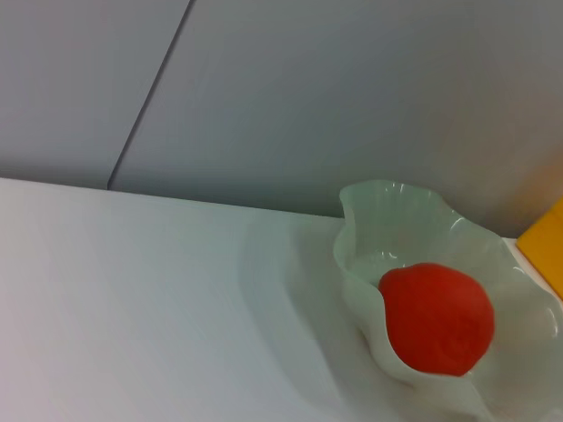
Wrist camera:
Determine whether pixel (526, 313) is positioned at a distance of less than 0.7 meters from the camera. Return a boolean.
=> True
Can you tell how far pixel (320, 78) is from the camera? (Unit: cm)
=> Approx. 39.5 centimeters
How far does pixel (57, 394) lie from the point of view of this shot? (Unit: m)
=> Approx. 0.257 meters
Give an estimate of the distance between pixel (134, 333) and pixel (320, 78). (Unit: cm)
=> Approx. 21.5 centimeters
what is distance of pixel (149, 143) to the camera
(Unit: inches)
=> Approx. 14.8 inches
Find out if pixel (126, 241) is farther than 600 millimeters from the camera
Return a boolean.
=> False
